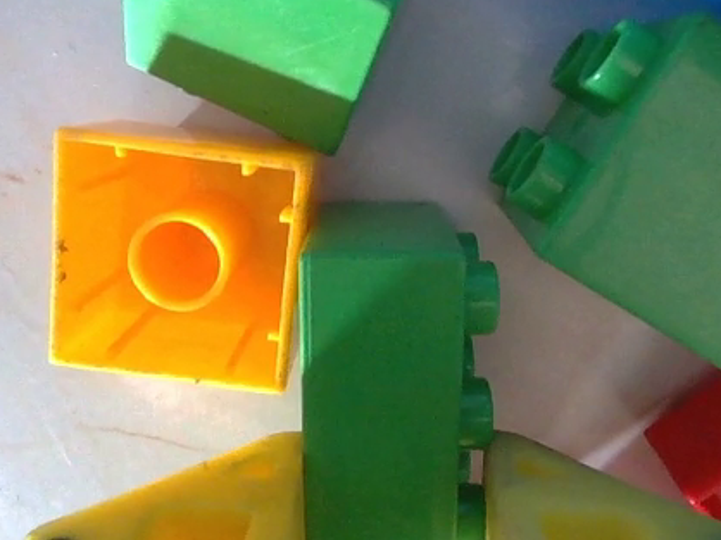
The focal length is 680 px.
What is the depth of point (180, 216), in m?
0.09
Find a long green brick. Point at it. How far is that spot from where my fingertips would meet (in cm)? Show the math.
Where the fingertips would meet: at (396, 468), depth ≈ 9.4 cm
Long green brick: at (399, 290), depth ≈ 7.6 cm
Ahead = object depth - fingertip depth = 7.6 - 9.4 = -1.8 cm
Right of the fingertips ≈ 0.0 cm
Down from the fingertips ≈ -2.6 cm
Total distance = √(ahead² + right² + down²) = √((-1.8)² + 0.0² + (-2.6)²) = 3.2 cm
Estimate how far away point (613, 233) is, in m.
0.08
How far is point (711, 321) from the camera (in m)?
0.08
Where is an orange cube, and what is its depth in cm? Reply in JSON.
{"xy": [176, 225], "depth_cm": 9.2}
